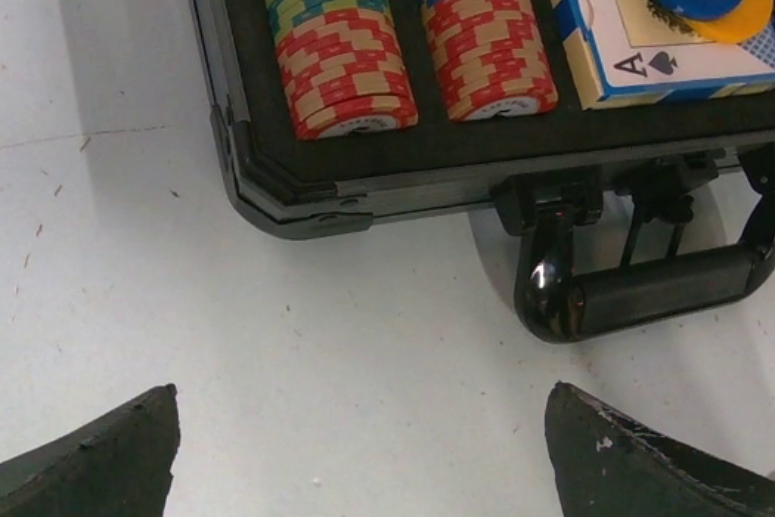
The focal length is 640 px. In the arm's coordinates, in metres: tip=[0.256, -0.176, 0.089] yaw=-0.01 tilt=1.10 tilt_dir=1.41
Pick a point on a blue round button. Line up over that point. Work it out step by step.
Blue round button: at (698, 3)
Where the gripper would land: (296, 422)
Offset right in the image ≈ 0.129 m
Offset up in the image ≈ 0.145 m
Image right, in the arm's axes = (cos(yaw), sin(yaw)) = (cos(-0.01), sin(-0.01)) = (1.000, -0.010)
Image up, in the arm's axes = (-sin(yaw), cos(yaw)) = (0.010, 1.000)
Move = offset right × image right + offset up × image up = 0.129 × (1.000, -0.010) + 0.145 × (0.010, 1.000) = (0.130, 0.144) m
New position = tip + move = (0.256, -0.176) + (0.130, 0.144) = (0.386, -0.032) m
Distance to move = √(0.130² + 0.144²) = 0.194 m
Lined up to begin with (within 0.02 m)? 0.194 ≥ 0.02, so no
